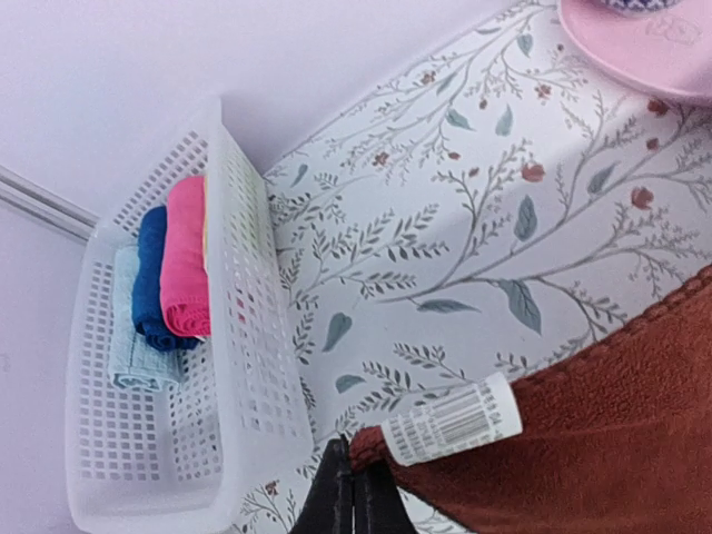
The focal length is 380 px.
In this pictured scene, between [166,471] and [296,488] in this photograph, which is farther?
[166,471]

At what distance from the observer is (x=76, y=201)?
1.248 ft

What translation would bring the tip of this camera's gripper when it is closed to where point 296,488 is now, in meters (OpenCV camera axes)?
(-0.040, 0.109, 0.141)

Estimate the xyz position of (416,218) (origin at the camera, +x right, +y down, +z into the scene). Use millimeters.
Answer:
(45, -30, 264)

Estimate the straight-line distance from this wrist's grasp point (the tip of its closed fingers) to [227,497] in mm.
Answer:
84

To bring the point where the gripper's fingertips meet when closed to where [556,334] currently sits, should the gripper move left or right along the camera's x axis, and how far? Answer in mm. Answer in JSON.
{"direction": "right", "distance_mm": 110}

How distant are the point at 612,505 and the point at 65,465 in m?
0.425

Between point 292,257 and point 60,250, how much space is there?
1.017 ft

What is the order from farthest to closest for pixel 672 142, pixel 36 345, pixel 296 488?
pixel 36 345 > pixel 296 488 > pixel 672 142

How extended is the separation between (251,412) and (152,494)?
0.220 metres

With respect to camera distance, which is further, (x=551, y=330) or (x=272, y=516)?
(x=272, y=516)

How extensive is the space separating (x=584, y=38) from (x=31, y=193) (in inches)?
22.69

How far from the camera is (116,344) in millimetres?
310

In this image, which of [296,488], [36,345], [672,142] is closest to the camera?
[672,142]

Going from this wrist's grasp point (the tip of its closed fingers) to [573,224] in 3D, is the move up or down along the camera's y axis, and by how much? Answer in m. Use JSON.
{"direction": "up", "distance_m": 0.074}

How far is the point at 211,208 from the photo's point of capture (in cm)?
22.1

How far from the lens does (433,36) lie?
1.064 feet

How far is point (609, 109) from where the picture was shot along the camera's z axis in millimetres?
204

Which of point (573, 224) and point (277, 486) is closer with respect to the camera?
point (573, 224)

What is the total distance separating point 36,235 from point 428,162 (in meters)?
0.442

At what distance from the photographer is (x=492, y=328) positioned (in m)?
0.206

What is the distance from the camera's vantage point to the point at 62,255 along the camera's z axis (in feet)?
1.219

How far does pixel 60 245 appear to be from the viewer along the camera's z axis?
0.373 meters

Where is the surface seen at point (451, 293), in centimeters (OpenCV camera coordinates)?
(6.1, 1.9, 22.9)

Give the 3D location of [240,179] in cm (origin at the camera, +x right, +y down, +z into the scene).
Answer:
(-9.4, -6.9, 30.5)

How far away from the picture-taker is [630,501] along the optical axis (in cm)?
8.5

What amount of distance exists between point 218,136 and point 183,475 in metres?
0.306
